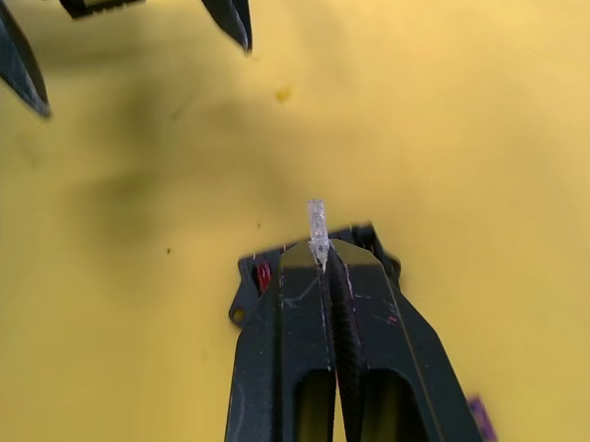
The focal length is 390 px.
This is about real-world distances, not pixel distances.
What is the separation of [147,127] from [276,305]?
0.642 feet

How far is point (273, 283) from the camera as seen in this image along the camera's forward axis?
0.07 m

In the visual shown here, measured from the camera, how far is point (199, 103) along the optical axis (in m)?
0.24

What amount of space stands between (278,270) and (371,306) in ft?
0.07

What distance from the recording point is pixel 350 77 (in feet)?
0.85

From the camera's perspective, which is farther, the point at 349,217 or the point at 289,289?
the point at 349,217

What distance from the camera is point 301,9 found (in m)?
0.29

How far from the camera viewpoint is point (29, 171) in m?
0.22

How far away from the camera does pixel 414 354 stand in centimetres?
6.2

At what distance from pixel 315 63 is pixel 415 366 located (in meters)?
0.24

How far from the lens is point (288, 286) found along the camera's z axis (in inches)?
2.83

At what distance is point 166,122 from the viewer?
23.3 centimetres

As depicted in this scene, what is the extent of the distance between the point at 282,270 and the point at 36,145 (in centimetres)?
21.8

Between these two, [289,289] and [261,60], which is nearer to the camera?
[289,289]

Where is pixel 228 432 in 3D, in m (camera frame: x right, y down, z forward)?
(-0.009, 0.030, 0.054)

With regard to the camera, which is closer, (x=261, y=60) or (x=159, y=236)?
(x=159, y=236)

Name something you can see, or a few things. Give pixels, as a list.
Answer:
- greyish clear fuse (316, 221)

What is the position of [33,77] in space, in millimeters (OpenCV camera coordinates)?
(-98, -54, 141)
